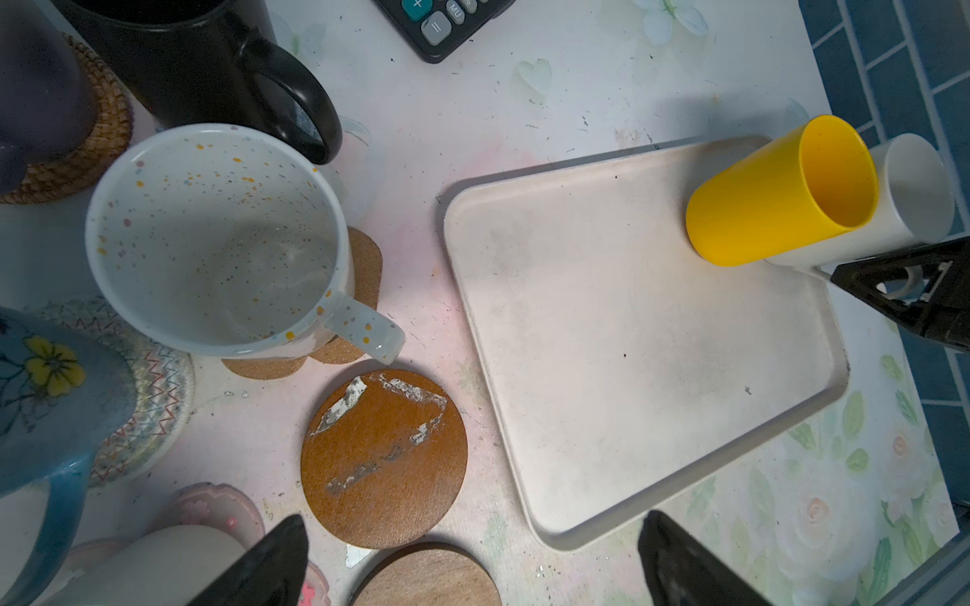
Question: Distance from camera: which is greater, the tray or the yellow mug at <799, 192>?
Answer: The tray

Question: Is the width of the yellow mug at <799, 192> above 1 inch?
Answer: Yes

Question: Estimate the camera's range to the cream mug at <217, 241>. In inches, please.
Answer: About 7.8 inches

